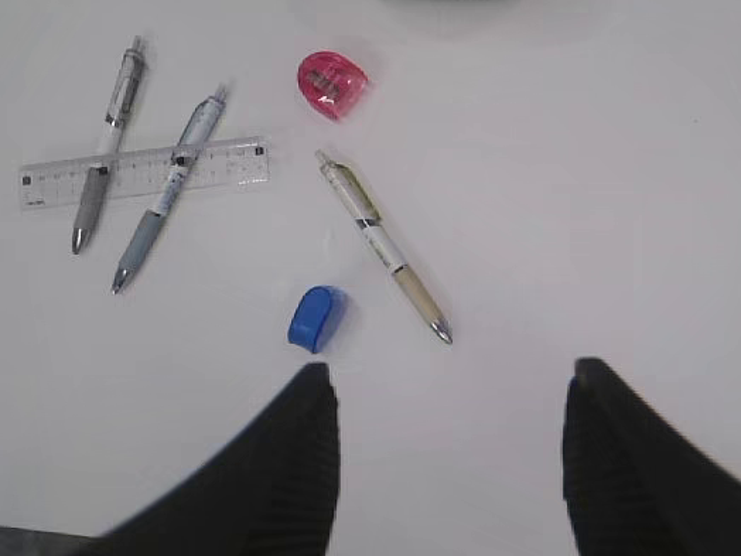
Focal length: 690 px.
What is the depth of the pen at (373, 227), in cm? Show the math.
Real span ≈ 14.8 cm
Edge pixels: (322, 151), (451, 342)
Apparent span = √((451 − 322)² + (342 − 151)²) = 230 px
Distance = focal length × real span / apparent span = 690 × 14.8 / 230 = 44.4 cm
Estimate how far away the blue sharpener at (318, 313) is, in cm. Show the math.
Real span ≈ 3.8 cm
Edge pixels: (302, 346), (332, 287)
Apparent span = √((332 − 302)² + (346 − 287)²) = 66 px
Distance = focal length × real span / apparent span = 690 × 3.8 / 66 = 39.7 cm
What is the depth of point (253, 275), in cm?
43.8
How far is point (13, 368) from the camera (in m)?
0.44
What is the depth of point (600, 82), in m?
0.45
